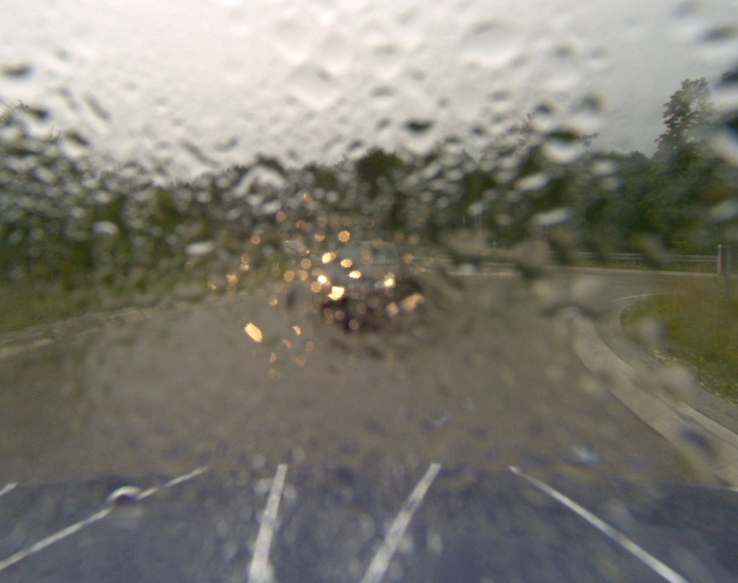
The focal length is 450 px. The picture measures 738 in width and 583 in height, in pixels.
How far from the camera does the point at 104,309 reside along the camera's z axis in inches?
330

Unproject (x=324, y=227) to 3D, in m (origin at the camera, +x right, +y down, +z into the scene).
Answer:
(-7.58, -10.21, 70.78)

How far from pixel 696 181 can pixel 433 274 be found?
19844 mm

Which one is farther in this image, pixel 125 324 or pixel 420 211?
pixel 420 211

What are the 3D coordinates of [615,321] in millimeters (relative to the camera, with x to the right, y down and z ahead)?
(4145, 457, 9041)

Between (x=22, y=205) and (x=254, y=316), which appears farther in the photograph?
(x=22, y=205)

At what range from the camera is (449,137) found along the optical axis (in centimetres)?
4933

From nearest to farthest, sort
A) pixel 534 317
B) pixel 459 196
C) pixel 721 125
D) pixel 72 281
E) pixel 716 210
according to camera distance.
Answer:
pixel 534 317
pixel 72 281
pixel 721 125
pixel 716 210
pixel 459 196

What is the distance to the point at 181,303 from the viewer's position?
379 inches

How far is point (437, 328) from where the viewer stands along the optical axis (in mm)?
8563

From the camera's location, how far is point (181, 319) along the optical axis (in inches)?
342

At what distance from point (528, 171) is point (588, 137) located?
5008mm

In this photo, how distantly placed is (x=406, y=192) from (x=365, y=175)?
874 cm

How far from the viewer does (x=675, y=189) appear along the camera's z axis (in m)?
33.5

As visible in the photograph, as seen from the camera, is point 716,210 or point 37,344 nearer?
point 37,344

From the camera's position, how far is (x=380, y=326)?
8.67 m

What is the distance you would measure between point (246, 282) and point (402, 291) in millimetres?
6074

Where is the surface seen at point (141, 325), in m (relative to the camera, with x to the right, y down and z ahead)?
(-4.19, 0.64, 7.78)

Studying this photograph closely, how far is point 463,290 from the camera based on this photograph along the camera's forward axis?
50.6 ft

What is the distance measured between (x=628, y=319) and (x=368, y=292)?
16.2ft

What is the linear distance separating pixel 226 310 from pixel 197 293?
4.21 ft

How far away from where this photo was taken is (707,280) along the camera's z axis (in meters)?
11.1

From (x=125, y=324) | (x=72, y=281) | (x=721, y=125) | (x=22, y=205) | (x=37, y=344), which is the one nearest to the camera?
(x=37, y=344)
